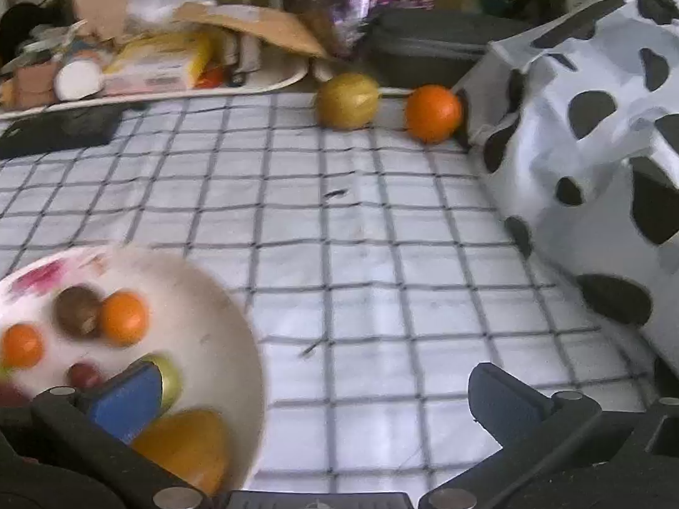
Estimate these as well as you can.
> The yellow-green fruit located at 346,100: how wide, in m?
0.057
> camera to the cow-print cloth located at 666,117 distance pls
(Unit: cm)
29.7
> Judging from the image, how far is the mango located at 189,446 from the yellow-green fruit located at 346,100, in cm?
31.3
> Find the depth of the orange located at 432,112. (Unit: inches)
15.1
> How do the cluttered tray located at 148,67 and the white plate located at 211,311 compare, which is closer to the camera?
white plate
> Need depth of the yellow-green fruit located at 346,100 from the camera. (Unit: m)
0.391
